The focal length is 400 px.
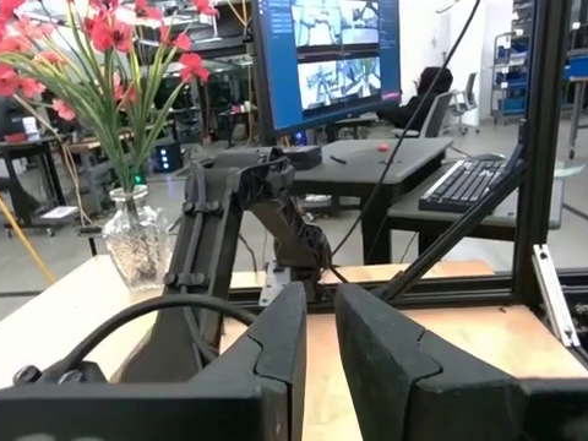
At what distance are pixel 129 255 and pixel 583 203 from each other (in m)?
3.929

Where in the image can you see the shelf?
(45, 324)

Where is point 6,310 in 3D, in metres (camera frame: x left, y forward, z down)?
(1.851, 2.461, 0.580)

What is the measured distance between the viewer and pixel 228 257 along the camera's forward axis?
0.323 m

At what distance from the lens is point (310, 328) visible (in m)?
0.635

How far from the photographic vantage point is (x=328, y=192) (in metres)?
1.011

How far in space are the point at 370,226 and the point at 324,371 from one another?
520mm

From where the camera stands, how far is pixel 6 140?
355.6cm

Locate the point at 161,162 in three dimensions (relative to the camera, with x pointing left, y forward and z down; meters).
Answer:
(1.881, 5.545, -0.822)

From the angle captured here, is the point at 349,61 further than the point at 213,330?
Yes

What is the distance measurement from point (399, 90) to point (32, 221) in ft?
12.695

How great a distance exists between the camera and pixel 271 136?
100.8cm

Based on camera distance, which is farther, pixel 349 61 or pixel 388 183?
pixel 349 61

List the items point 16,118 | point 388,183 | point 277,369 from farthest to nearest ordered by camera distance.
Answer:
1. point 16,118
2. point 388,183
3. point 277,369

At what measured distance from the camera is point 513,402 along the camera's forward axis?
1.46 inches

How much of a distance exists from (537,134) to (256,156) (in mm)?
410

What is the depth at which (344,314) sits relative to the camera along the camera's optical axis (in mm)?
93

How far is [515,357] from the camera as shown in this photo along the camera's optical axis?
53.7cm
